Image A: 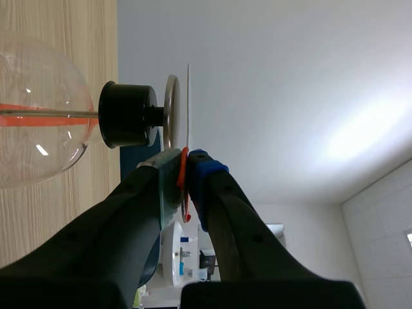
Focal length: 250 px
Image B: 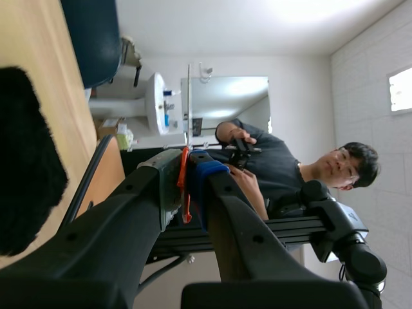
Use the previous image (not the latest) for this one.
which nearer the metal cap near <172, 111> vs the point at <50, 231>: the metal cap near <172, 111>
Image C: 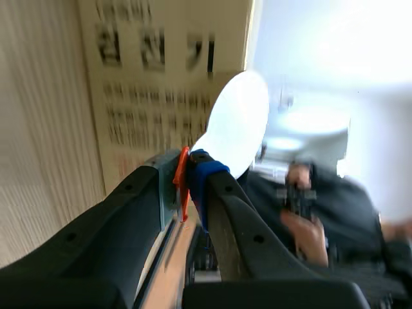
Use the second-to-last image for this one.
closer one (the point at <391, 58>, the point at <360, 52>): the point at <391, 58>
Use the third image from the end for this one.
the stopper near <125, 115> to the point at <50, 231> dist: 22.9cm
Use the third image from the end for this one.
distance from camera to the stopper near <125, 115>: 13.5cm
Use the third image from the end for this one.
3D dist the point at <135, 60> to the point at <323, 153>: 143.5cm
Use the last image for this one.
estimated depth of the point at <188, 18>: 13.3cm
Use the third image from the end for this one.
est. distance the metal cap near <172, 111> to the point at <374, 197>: 264.1cm
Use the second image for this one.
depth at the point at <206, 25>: 204.7cm
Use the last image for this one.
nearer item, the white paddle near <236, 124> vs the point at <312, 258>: the white paddle near <236, 124>
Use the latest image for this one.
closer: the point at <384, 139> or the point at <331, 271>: the point at <331, 271>
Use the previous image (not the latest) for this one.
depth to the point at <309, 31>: 216.9cm
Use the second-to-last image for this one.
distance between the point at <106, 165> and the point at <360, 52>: 241.4cm
